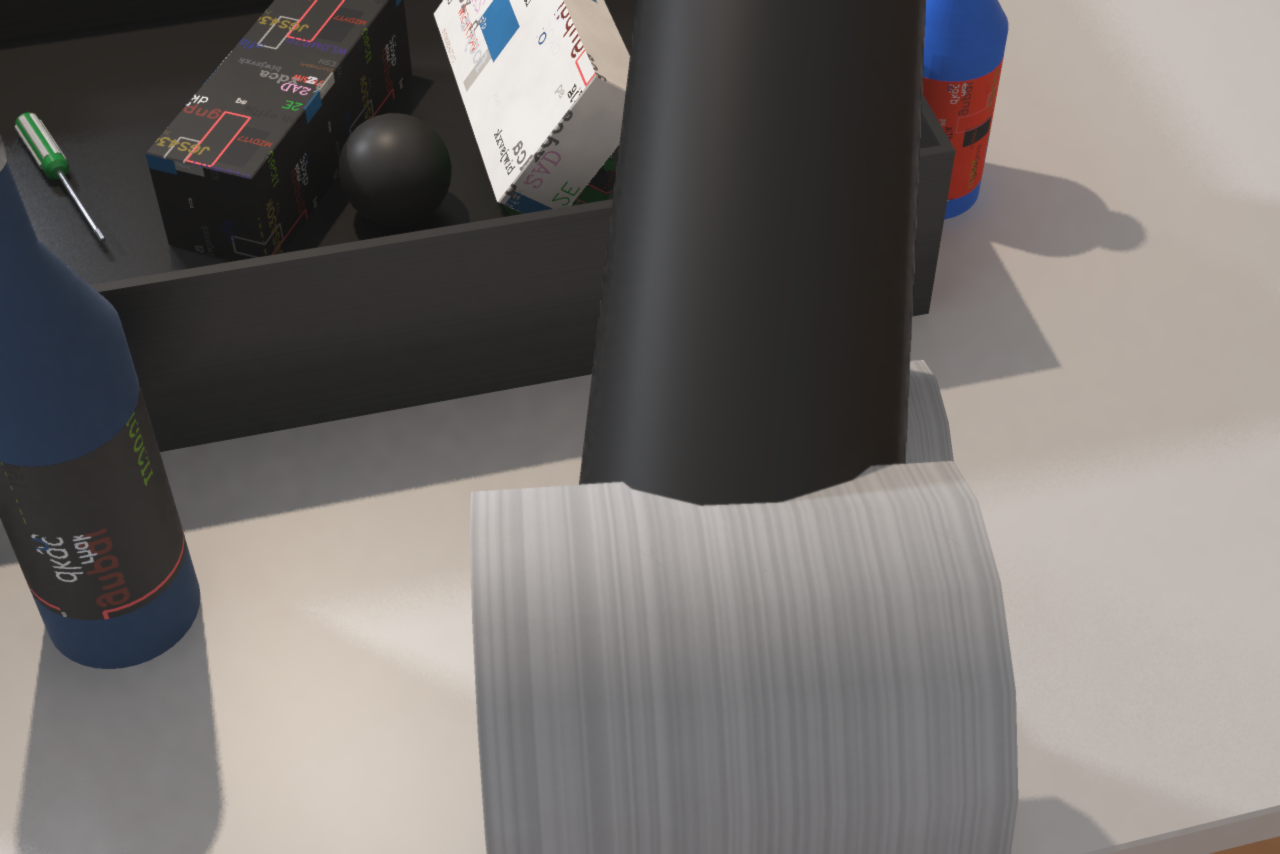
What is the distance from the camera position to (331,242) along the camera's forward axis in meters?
1.082

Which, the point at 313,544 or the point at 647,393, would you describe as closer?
the point at 647,393

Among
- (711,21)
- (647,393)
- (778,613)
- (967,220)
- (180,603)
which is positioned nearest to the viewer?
(778,613)

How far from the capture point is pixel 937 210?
3.232ft

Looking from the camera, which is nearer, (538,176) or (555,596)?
(555,596)

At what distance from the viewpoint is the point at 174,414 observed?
95.5 cm

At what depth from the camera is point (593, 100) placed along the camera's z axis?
3.063 ft

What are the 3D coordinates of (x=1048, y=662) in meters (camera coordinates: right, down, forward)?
(0.199, 0.115, 0.880)

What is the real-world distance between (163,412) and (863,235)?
60.0cm

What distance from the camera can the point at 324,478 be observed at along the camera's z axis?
960 mm

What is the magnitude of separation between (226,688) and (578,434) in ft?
0.767

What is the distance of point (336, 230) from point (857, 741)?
771mm

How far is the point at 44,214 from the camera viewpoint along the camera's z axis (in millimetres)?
1099

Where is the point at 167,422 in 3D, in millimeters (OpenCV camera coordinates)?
(-251, -2, 958)

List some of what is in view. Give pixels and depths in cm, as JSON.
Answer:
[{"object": "screwdriver", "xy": [50, 159], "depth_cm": 111.0}]

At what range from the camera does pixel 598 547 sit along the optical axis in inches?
15.37

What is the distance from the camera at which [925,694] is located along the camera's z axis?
0.376m

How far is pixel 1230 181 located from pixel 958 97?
211mm
